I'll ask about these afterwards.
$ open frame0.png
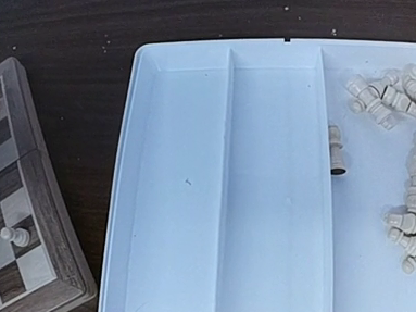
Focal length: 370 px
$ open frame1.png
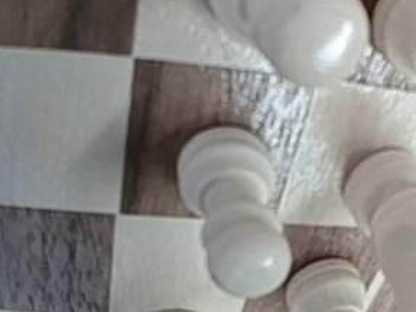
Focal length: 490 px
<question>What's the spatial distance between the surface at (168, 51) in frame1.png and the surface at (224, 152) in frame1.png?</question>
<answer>1.8 centimeters</answer>
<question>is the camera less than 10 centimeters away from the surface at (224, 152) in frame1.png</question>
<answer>yes</answer>
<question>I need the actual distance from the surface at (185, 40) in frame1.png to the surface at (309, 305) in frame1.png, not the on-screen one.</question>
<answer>5.9 centimeters</answer>
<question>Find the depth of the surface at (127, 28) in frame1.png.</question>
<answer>6.9 centimeters</answer>
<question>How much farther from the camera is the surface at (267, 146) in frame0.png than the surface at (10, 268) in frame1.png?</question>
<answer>21.8 centimeters</answer>
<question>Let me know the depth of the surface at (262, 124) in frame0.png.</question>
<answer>31.8 centimeters</answer>
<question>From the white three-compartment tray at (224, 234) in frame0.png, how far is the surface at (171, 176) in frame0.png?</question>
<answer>6.8 centimeters</answer>
